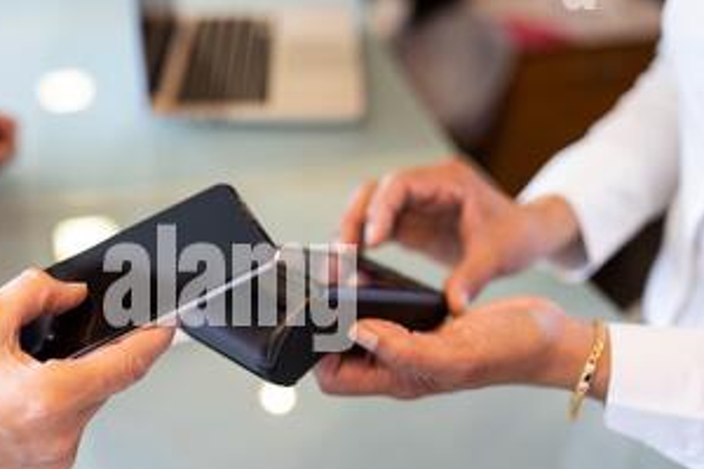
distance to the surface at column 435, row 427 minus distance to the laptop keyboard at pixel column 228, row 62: -0.442 m
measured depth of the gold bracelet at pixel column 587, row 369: 0.890 m
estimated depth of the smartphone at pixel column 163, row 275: 0.791 m
